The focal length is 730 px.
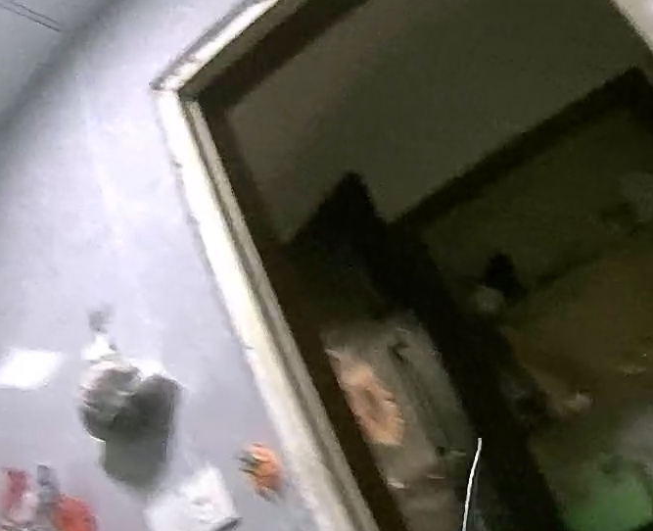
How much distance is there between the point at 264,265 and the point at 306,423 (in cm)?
28.4

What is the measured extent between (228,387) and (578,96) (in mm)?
1591

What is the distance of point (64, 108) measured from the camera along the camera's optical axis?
1477mm

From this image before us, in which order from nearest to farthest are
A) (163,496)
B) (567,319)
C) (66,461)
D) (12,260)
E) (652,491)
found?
(163,496) → (66,461) → (12,260) → (652,491) → (567,319)

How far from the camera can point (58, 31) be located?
149.8cm

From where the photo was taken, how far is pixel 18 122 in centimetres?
158.0

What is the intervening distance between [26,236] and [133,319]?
422mm

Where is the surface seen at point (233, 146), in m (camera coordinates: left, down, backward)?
(0.175, -0.225, -1.340)

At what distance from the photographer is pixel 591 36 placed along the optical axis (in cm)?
192.7

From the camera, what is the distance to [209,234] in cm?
116.1

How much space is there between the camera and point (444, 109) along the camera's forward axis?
203.7cm

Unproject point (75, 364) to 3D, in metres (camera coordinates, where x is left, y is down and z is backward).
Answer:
(0.466, 0.160, -1.285)

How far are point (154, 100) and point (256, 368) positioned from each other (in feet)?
1.877

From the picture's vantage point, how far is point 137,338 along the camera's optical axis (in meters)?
1.202

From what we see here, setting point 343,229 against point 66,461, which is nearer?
point 66,461

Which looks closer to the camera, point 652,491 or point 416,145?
point 652,491

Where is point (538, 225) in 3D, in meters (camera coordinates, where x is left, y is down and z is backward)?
(-0.653, -0.137, -2.213)

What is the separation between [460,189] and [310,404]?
146.8 cm

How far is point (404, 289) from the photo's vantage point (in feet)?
6.035

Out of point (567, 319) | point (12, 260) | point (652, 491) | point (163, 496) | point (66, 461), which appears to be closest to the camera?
point (163, 496)

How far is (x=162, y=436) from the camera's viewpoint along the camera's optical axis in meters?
1.133

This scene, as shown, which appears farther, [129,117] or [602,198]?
[602,198]

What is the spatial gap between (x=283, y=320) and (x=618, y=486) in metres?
1.210
